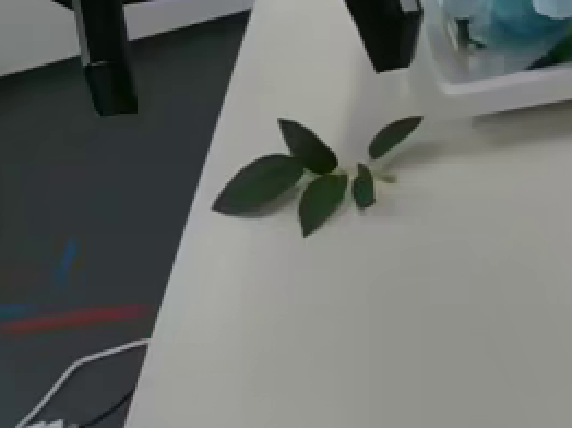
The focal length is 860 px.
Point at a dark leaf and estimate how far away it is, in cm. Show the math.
Position in the image: (267, 180)
Opposite edges: (224, 213), (292, 158)
Size in pixels = sqrt((292 - 224)**2 + (213 - 158)**2) = 87 px
True size ~ 6.4 cm
Depth = focal length * true size / size in pixels = 860 * 6.4 / 87 = 63.3 cm
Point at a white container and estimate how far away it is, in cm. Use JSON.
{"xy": [442, 73], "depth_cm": 57.1}
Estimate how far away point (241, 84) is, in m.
0.76
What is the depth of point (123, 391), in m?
1.63
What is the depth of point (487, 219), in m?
0.54
